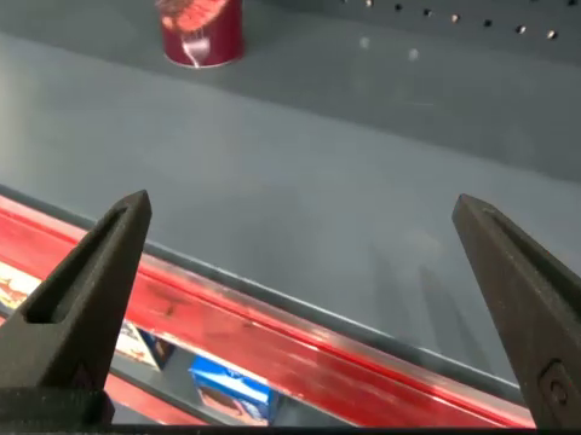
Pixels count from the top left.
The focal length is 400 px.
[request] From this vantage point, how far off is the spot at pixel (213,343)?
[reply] 191 mm
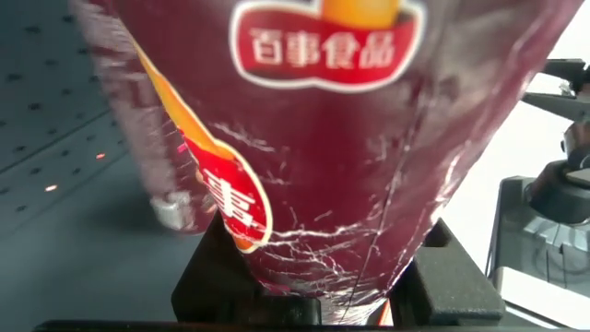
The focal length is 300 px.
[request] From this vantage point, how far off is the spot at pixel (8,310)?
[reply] 224 mm
